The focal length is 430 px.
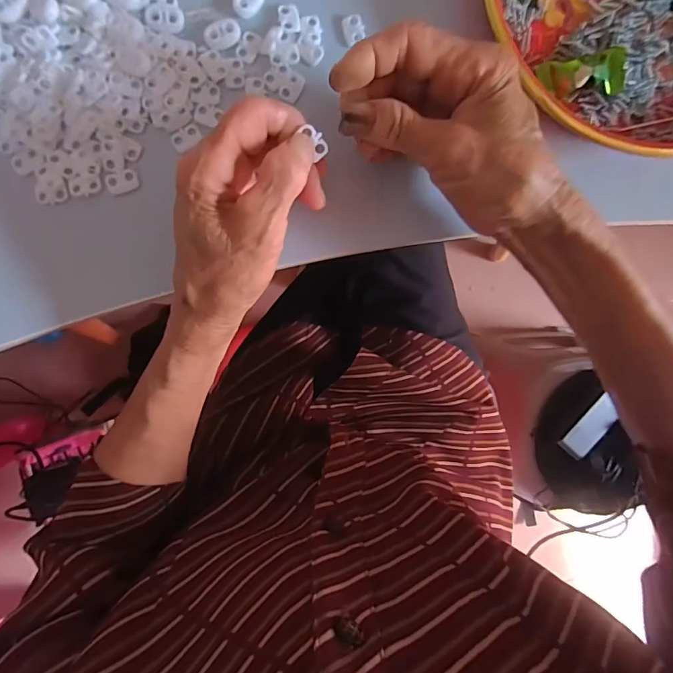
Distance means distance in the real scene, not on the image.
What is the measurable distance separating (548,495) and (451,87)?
697 millimetres

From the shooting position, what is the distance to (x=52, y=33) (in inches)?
9.19

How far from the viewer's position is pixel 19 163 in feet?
0.807

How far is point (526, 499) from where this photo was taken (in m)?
0.738

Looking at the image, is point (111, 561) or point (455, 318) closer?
point (111, 561)

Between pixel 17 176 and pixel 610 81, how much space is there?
35.8 centimetres

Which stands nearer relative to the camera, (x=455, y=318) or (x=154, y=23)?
(x=154, y=23)

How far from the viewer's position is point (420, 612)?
0.691 ft

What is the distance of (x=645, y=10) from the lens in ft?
0.854

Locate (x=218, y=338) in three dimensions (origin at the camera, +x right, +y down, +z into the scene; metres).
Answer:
(-0.064, 0.001, 0.230)

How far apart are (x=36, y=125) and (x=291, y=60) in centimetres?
15.4

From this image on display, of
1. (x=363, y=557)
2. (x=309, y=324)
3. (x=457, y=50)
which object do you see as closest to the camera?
(x=457, y=50)

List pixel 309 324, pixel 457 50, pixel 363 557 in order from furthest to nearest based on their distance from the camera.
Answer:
pixel 309 324 → pixel 363 557 → pixel 457 50

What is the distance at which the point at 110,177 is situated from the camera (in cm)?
25.2

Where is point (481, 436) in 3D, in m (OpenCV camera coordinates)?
(0.135, 0.093, 0.406)

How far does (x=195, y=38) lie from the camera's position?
25.1 centimetres

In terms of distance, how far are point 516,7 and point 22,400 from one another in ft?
3.665

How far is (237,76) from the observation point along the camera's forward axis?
25.5 cm

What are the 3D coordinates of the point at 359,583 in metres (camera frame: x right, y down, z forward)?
(0.011, 0.125, 0.223)

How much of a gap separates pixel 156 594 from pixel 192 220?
19.5 centimetres

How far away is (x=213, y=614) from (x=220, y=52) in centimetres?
31.0

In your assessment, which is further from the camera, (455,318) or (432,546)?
(455,318)

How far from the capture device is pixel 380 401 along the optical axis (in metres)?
0.395
